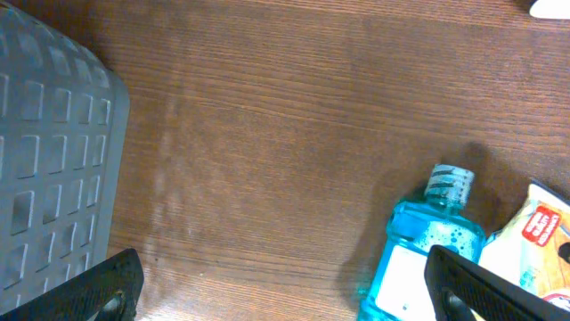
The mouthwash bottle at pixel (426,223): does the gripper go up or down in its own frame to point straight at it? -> down
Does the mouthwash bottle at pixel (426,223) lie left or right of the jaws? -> right
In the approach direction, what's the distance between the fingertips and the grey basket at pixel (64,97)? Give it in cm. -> ~14.0 cm
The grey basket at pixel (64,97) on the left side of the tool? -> yes
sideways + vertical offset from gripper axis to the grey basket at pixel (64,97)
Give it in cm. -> 16.4 cm left, 2.1 cm up
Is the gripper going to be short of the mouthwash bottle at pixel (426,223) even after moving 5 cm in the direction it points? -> yes
